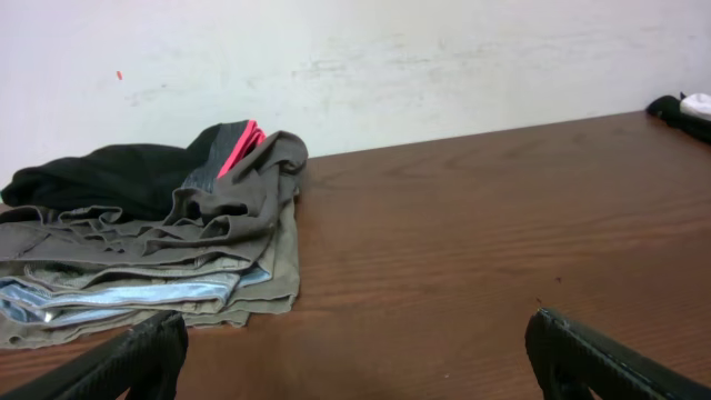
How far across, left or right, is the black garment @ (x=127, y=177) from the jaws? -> 10.1in to the left
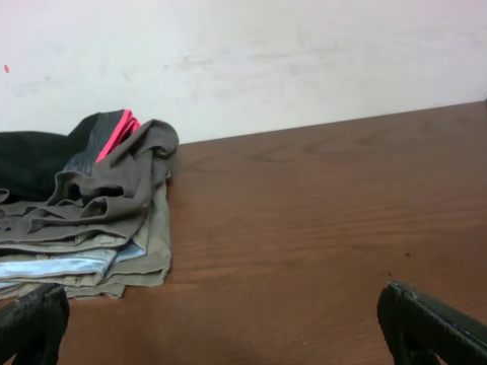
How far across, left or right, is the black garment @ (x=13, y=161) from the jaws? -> 10.1in to the left
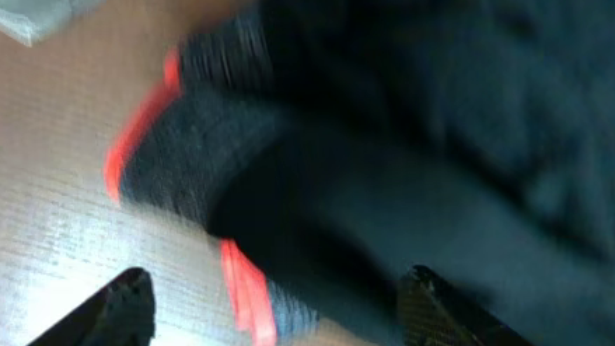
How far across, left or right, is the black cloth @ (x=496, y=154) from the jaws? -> 3.4in to the right
